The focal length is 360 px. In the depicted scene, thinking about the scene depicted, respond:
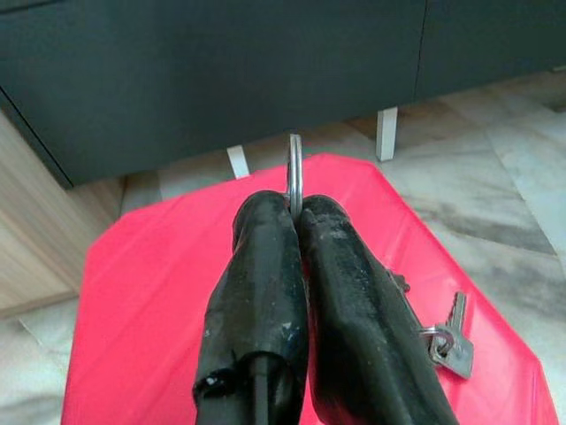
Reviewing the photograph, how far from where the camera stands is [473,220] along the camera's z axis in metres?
0.809

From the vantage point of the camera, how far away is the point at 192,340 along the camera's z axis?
0.236 m

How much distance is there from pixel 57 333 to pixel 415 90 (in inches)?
36.98

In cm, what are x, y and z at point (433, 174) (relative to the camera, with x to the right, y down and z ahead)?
(40.7, -8.3, 92.7)

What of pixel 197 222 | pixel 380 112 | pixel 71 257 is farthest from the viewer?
pixel 380 112

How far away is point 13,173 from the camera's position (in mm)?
615

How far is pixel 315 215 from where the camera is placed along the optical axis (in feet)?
0.263

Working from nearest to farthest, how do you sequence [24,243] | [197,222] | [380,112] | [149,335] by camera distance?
[149,335] < [197,222] < [24,243] < [380,112]

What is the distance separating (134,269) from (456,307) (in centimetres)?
23.4

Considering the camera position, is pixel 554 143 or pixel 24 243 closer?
pixel 24 243

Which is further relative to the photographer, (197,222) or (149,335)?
(197,222)

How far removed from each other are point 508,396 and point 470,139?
3.224 feet

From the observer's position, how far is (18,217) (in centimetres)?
59.6

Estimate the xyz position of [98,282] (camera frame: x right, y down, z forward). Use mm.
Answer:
(-145, 60, 283)

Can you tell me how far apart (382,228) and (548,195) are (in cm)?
80.3

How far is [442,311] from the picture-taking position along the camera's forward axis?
202mm

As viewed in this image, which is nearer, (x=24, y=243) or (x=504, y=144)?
(x=24, y=243)

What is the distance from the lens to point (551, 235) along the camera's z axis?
746mm

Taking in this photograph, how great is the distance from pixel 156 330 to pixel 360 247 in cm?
21.9

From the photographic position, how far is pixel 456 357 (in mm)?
178

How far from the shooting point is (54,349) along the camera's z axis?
736 mm

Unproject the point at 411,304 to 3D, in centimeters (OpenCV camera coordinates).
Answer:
(7.8, 5.8, 20.8)
